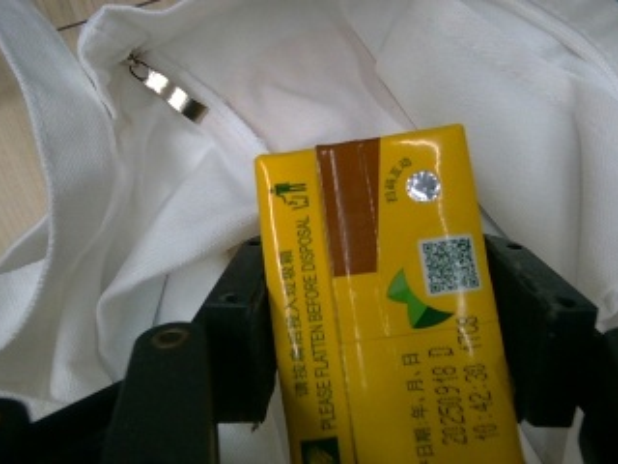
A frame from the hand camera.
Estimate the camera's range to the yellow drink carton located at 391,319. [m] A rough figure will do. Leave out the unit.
0.07

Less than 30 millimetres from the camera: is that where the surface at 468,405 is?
no

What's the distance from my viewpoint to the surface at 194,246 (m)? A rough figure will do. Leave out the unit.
0.15

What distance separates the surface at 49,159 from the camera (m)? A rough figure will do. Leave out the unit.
0.12

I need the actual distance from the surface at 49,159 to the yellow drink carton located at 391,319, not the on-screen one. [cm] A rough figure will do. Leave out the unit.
11

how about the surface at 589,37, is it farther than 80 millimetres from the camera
yes

